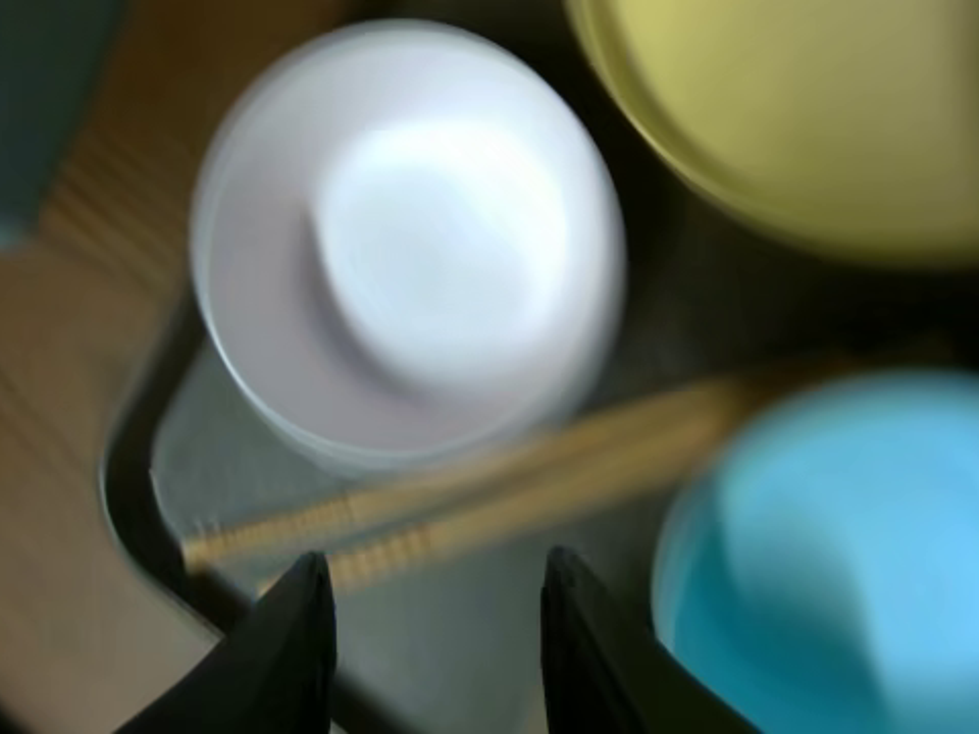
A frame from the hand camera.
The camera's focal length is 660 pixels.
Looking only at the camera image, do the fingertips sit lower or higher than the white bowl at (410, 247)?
lower
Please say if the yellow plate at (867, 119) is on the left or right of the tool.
right
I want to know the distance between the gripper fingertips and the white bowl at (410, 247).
roughly 144mm
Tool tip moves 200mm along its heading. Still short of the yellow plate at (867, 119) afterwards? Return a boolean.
false
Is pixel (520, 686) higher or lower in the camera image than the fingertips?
lower
